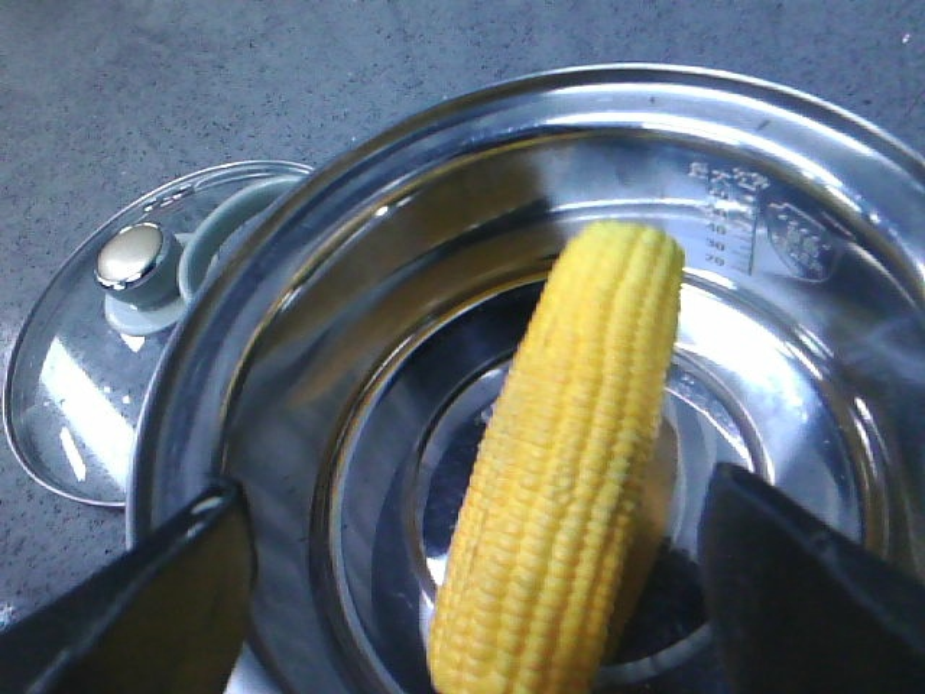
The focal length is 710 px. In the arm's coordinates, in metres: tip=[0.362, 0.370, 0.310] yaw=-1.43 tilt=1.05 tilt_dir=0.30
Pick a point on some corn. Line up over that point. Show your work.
Corn: at (544, 528)
Going straight down, the gripper lands at: (551, 632)
Gap right in the picture ≈ 0.003 m
Gap up in the picture ≈ 0.022 m
Picture right, in the arm's axes = (cos(yaw), sin(yaw)) = (cos(-1.43), sin(-1.43)) = (0.140, -0.990)
Picture up, in the arm's axes = (-sin(yaw), cos(yaw)) = (0.990, 0.140)
Move = gap right × picture right + gap up × picture up = 0.003 × (0.140, -0.990) + 0.022 × (0.990, 0.140) = (0.022, 0.000) m
Target = tip + move = (0.362, 0.370) + (0.022, 0.000) = (0.384, 0.370) m
Distance to move = √(0.022² + 0.000²) = 0.022 m
Already lined up (within 0.02 m)? 0.022 ≥ 0.02, so no
